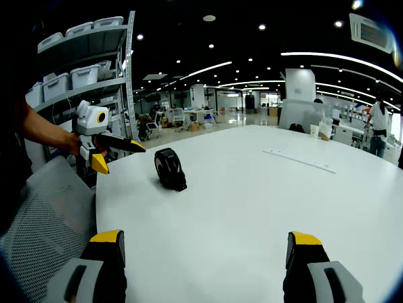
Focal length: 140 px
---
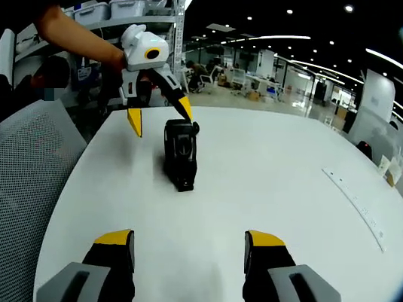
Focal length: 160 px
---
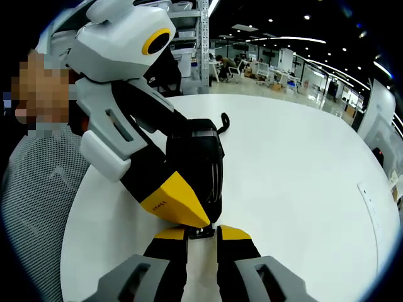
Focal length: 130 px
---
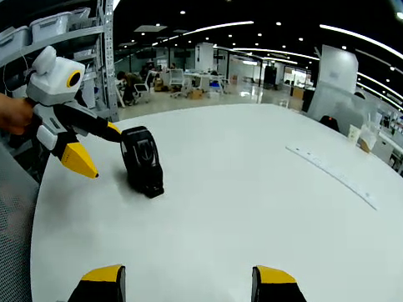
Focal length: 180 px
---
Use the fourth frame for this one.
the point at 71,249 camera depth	145 millimeters
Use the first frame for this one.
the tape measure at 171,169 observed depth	315 millimeters
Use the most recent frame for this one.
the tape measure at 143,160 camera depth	237 millimeters
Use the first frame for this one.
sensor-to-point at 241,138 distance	732 millimeters
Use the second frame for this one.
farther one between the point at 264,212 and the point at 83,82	the point at 83,82
